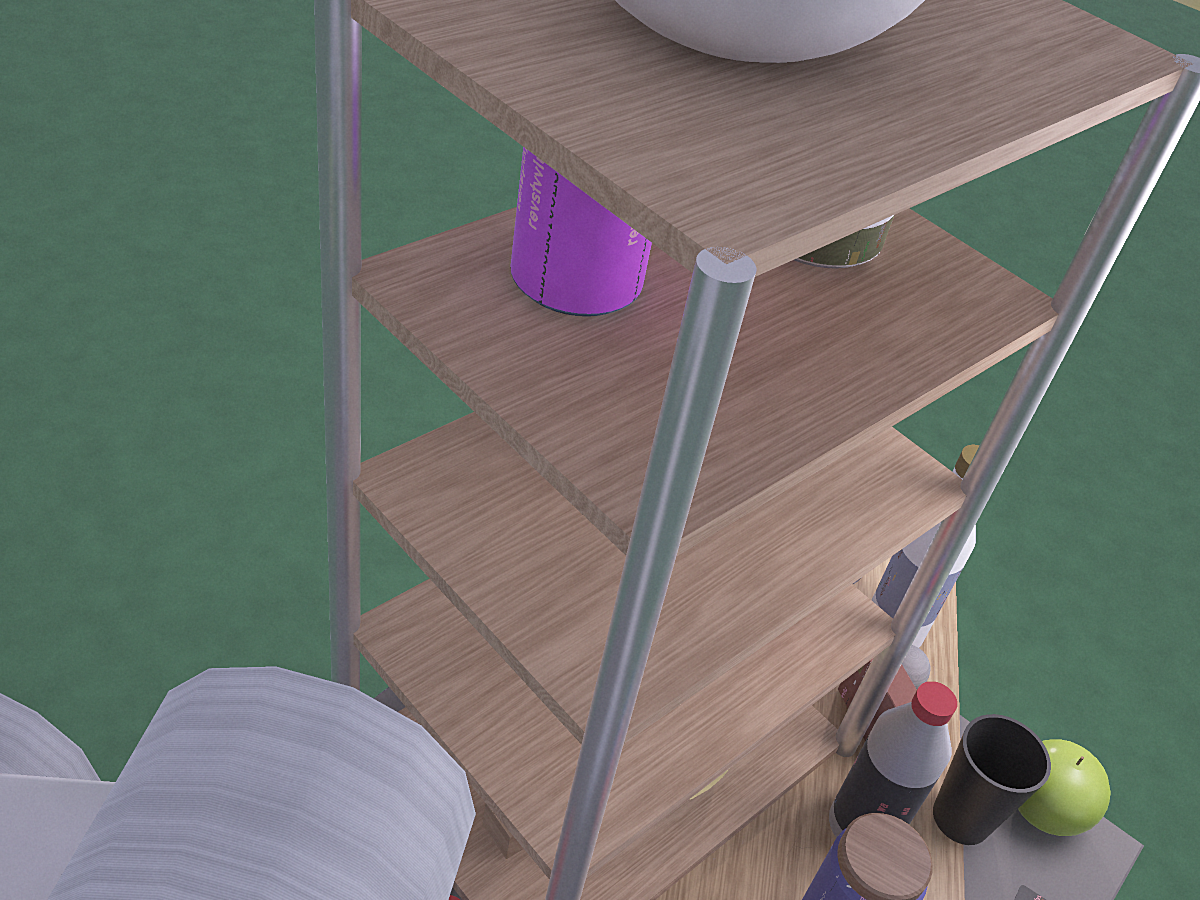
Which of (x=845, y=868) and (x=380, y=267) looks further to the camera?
(x=845, y=868)

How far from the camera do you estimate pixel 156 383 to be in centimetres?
233.2

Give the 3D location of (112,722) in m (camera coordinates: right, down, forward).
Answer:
(-0.734, 0.410, 1.795)

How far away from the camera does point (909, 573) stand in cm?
106.1

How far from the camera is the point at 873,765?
35.60 inches

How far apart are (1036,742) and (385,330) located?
1.853 metres

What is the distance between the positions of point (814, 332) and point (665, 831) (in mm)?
471

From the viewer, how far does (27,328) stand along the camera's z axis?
7.851 feet

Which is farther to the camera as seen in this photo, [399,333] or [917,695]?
[917,695]

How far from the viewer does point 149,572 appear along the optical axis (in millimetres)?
2003

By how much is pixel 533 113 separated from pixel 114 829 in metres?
0.301

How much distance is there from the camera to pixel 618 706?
0.584 meters

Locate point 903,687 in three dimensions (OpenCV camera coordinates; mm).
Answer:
(257, 201, 1009)

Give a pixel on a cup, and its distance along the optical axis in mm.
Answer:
(1004, 762), 982 mm

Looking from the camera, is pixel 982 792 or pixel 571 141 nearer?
pixel 571 141

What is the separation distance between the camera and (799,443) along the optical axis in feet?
1.939

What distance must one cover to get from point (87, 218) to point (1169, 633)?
7.953 feet

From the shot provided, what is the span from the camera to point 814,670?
0.885m
